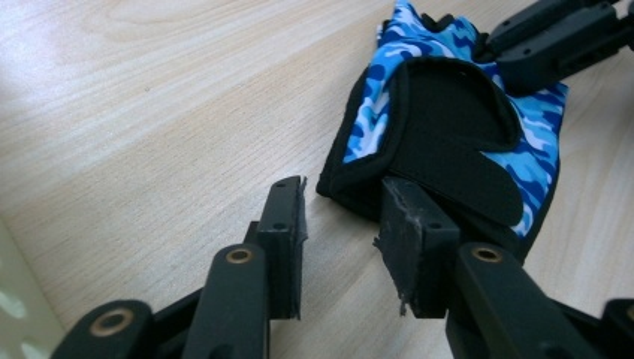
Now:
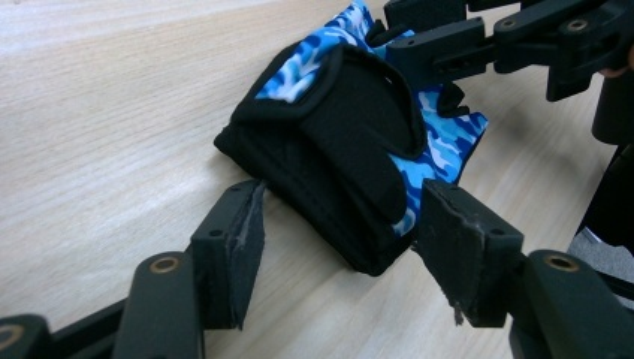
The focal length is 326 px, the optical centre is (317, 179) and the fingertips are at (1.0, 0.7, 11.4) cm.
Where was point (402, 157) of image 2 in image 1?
[500, 151]
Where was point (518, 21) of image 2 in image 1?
out of view
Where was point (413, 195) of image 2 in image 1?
[526, 189]
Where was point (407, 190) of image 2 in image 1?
[519, 186]
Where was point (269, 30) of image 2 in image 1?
[342, 57]
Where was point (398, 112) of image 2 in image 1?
[479, 105]
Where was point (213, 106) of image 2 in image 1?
[311, 139]
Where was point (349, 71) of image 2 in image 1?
[418, 83]
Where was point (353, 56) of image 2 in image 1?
[419, 65]
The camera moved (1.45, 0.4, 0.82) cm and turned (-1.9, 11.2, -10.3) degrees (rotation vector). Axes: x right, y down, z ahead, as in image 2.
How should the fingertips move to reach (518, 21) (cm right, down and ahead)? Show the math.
In image 1: out of view, so can't triangulate
Depth: about 12.9 cm
Right of the camera: about 8.1 cm
Down from the camera: about -6.3 cm
From the fingertips = (right, down, depth) - fingertips = (8.1, -6.3, 12.9) - (1.0, 0.7, 11.4) = (7.1, -7.0, 1.5) cm
Between the fingers? no
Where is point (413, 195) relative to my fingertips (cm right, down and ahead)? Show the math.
In image 1: (526, 189)
Lens distortion: small
With the camera's turn undone = (526, 189) rotated by (1.9, -11.2, 10.3) degrees = (442, 206)
Disparity in x = 442 - 413 = 29 px
Pixels from centre = 442 - 317 = 125 px
Depth = (focal length * move right - pixels from centre * move ahead) / disparity = (326 * 1.45 - 125 * 0.82) / 29 = (472.7 - 102.5) / 29 = 370.2 / 29 = 12.8 cm
Right of the camera = (x - centre x) * depth / focal length = (413 - 317) * 12.8 / 326 = 3.8 cm
Down from the camera = (y - centre y) * depth / focal length = (195 - 179) * 12.8 / 326 = 0.6 cm
From the fingertips = (right, down, depth) - fingertips = (3.8, 0.6, 12.8) - (1.0, 0.7, 11.4) = (2.8, -0.1, 1.4) cm
Between the fingers? maybe
